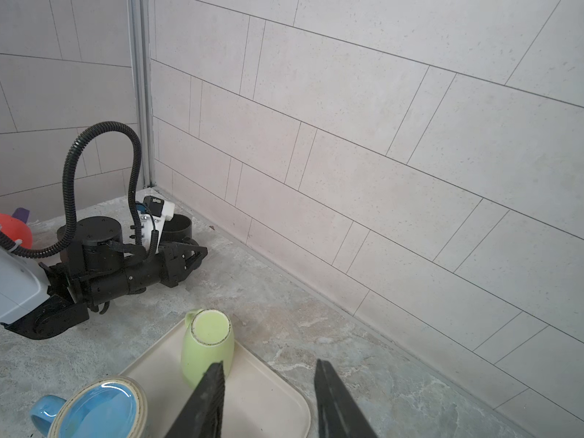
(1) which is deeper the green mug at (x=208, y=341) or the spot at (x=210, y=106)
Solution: I think the spot at (x=210, y=106).
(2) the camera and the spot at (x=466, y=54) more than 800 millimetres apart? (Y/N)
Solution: N
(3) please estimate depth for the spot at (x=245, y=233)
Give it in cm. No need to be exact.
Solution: 68 centimetres from the camera.
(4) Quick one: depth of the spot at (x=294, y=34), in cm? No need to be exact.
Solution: It's roughly 46 centimetres from the lens.
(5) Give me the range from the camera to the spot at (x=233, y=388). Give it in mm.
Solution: 384 millimetres, roughly.
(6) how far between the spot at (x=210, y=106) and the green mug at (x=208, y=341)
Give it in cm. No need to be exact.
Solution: Somewhere around 50 centimetres.
